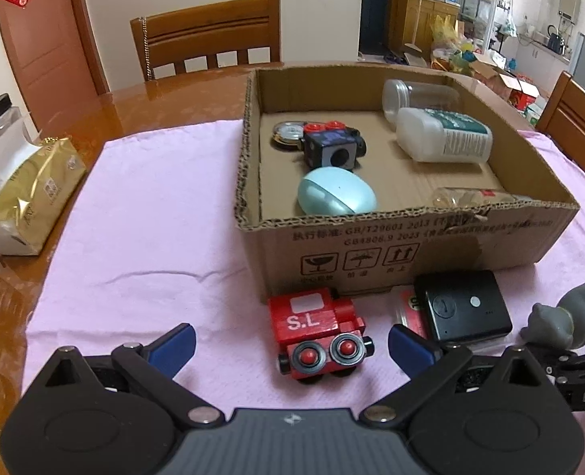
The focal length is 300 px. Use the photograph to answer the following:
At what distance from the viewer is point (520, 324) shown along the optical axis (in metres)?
0.172

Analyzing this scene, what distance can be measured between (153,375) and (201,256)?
0.488ft

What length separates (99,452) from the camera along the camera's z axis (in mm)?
38

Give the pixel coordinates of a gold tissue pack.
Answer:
(30, 195)

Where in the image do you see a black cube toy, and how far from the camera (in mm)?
(331, 144), 222 mm

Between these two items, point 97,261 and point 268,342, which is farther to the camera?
point 97,261

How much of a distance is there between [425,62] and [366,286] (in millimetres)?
3726

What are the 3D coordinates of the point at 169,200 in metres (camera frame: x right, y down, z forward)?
(-0.112, -0.035, 0.257)

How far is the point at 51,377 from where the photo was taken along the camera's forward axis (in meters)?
0.060

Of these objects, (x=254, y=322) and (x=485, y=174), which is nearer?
(x=254, y=322)

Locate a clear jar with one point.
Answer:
[420,94]

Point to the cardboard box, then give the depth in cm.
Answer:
(376,243), 15.1 cm

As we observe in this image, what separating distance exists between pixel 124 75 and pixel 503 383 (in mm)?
2343

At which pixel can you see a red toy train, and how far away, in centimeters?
[319,335], 15.2 centimeters

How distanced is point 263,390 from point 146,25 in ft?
2.679

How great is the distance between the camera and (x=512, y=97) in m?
2.265

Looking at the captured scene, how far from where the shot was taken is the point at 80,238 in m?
0.232

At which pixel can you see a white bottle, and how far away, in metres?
[444, 136], 0.228 metres

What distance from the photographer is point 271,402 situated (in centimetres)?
15.1

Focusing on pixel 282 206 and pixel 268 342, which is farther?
pixel 282 206

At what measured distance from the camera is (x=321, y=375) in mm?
160

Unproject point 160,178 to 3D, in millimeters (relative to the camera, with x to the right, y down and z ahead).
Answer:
(-133, -62, 279)

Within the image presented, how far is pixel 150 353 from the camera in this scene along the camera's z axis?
94mm
